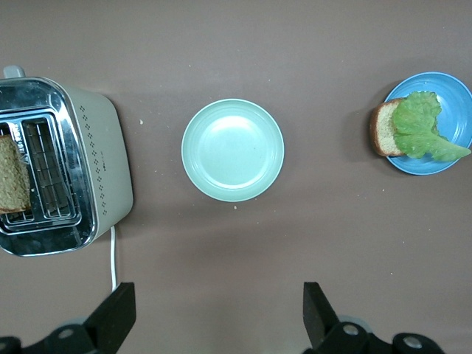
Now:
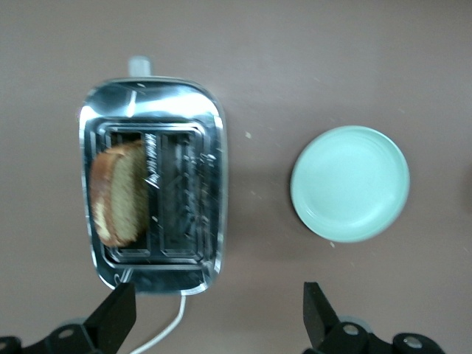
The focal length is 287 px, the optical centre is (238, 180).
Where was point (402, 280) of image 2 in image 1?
[306, 231]
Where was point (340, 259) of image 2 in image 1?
[245, 219]
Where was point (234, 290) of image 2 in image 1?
[158, 260]
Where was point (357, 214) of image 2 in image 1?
[249, 176]
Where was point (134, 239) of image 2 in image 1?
[21, 209]
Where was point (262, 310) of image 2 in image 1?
[187, 275]
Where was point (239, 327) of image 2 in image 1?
[169, 294]
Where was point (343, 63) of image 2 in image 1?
[209, 48]
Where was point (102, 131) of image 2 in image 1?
out of view
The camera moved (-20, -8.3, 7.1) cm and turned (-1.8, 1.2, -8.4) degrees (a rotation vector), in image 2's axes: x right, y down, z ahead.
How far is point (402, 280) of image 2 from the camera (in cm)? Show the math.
In image 1: (306, 231)
Lens distortion: small
Without the rotation = (306, 231) rotated by (1.8, -1.2, 8.4) degrees = (292, 230)
Parallax in x = 292 - 402 = -110 px
Pixels from centre = 292 - 238 = 54 px
Depth = (focal length × move right - pixels from centre × move ahead) / parallax = (287 × (-20) - 54 × 7.1) / (-110) = (-5740 - 383.4) / (-110) = -6123.4 / (-110) = 55.7 cm
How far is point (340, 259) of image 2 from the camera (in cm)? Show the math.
In image 1: (245, 219)
Lens distortion: small
Without the rotation = (245, 219) rotated by (1.8, -1.2, 8.4) degrees = (234, 210)
Parallax in x = 234 - 340 = -106 px
Pixels from centre = 234 - 238 = -4 px
Depth = (focal length × move right - pixels from centre × move ahead) / parallax = (287 × (-20) - (-4) × 7.1) / (-106) = (-5740 - (-28.4)) / (-106) = -5711.6 / (-106) = 53.9 cm
